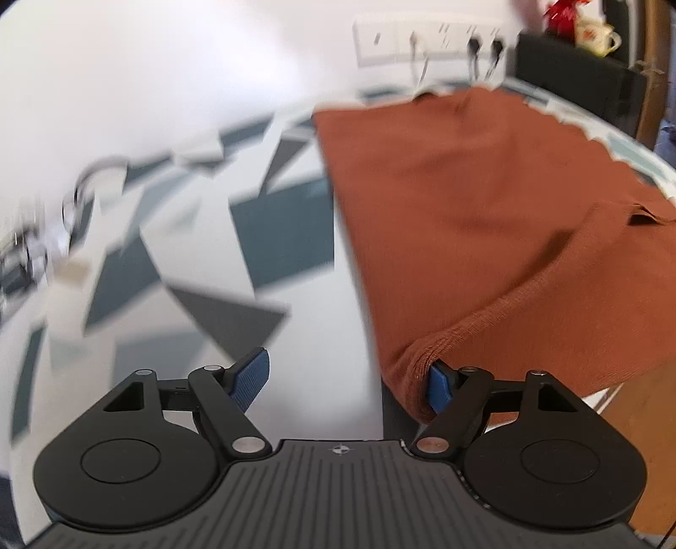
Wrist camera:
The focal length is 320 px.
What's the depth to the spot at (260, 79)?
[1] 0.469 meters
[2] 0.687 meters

1

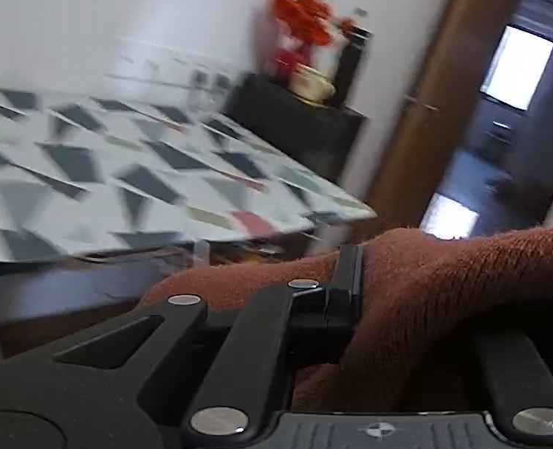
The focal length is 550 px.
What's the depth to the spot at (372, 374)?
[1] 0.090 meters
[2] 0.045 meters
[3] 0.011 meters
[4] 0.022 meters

1

